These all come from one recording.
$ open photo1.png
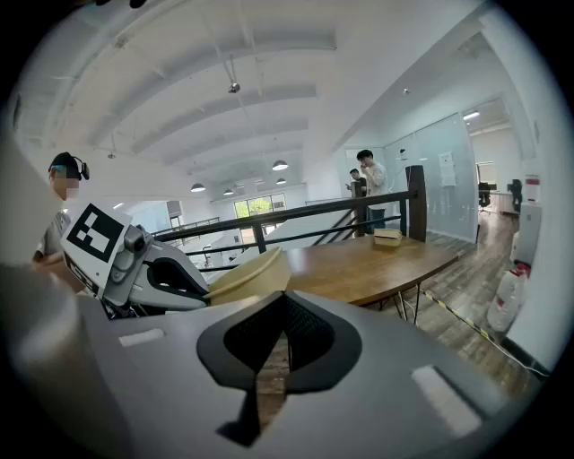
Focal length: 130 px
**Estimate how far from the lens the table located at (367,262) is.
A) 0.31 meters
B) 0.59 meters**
B

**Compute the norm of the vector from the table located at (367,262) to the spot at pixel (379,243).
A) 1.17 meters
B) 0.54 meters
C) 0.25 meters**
C

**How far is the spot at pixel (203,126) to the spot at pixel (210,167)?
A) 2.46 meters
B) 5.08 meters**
A

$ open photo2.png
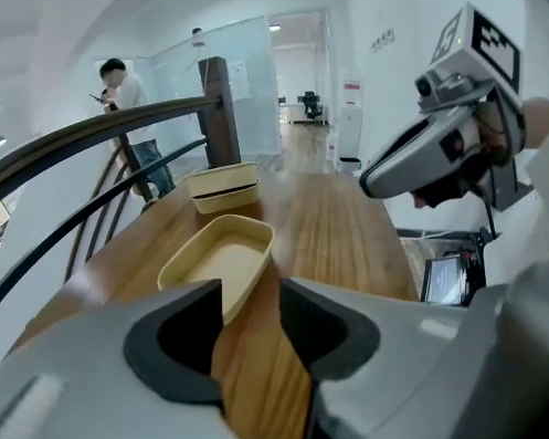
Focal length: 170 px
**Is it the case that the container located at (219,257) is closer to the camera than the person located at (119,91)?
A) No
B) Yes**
B

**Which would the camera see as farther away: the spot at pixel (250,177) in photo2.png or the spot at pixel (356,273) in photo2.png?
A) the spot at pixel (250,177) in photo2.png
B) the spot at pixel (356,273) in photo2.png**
A

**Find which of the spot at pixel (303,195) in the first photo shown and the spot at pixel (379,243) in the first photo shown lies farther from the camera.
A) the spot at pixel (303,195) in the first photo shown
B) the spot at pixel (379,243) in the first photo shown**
A

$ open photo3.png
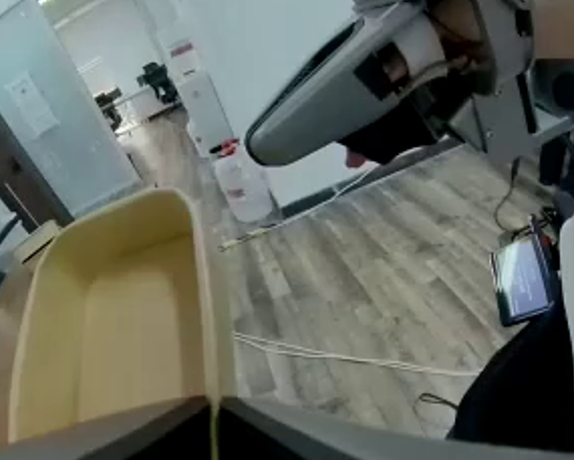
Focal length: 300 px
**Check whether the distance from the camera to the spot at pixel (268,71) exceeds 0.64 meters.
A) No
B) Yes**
B

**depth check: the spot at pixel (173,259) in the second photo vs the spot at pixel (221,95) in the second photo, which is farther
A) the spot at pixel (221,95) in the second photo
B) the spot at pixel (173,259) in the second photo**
A

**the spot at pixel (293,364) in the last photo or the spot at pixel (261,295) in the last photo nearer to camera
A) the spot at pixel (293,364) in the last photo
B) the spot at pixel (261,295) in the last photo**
A

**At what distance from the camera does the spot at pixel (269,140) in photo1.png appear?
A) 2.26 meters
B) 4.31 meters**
B

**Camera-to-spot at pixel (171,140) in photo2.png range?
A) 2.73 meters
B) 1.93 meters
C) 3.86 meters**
A

